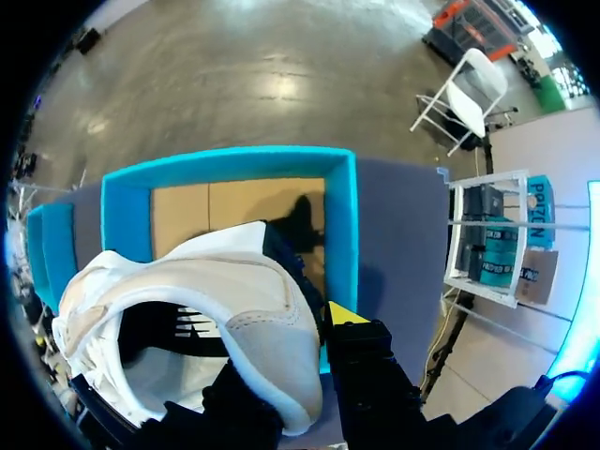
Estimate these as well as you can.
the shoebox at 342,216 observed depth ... 0.252 m
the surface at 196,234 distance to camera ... 0.317 m
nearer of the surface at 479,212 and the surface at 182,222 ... the surface at 182,222
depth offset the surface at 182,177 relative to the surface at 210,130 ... -0.764 m
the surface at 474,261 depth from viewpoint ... 1.029 m
